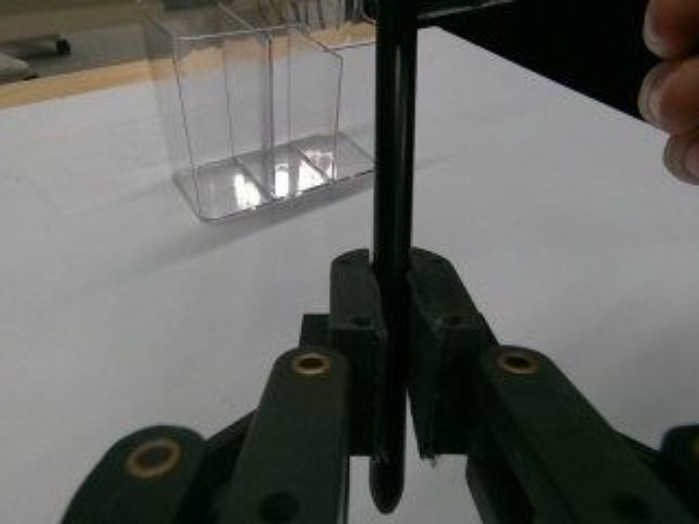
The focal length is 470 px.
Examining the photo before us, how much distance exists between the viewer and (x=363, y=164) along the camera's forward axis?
309mm

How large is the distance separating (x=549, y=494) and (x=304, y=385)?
32 millimetres

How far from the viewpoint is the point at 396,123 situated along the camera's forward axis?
75 mm

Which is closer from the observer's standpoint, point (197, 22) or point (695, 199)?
point (197, 22)

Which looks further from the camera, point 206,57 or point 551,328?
point 551,328

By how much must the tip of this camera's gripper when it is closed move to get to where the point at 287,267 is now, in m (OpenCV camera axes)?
(-0.040, -0.004, 0.131)

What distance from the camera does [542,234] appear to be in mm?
282

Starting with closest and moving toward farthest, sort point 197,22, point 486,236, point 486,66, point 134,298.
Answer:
point 134,298
point 197,22
point 486,236
point 486,66

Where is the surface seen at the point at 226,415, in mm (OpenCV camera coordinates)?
(-48, 60, 182)

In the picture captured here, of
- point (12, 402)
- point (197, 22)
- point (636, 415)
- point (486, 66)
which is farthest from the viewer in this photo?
point (486, 66)

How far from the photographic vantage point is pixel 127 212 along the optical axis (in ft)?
0.864

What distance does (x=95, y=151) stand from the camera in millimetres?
303

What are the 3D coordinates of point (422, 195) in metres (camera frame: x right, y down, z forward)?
(0.046, -0.042, 0.301)

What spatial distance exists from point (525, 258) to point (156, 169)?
230 mm

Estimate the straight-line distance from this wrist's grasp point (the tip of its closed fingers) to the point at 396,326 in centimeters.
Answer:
2.8

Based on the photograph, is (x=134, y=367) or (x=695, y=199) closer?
(x=134, y=367)

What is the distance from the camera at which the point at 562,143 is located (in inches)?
14.43

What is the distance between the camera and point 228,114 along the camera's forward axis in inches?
8.87

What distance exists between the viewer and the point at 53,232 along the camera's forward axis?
24.7 centimetres

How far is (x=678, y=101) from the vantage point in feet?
0.454

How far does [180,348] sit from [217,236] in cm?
7.4

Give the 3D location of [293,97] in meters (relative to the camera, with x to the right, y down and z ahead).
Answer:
(-0.029, -0.084, 0.240)

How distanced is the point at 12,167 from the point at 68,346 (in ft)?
0.509

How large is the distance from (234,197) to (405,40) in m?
0.201

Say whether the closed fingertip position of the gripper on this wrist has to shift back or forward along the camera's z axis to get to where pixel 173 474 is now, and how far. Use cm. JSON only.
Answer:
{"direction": "back", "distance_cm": 6.0}

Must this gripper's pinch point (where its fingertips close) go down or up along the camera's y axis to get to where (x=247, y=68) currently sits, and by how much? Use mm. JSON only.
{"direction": "up", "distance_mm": 96}

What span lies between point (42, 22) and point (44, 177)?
1.184 metres
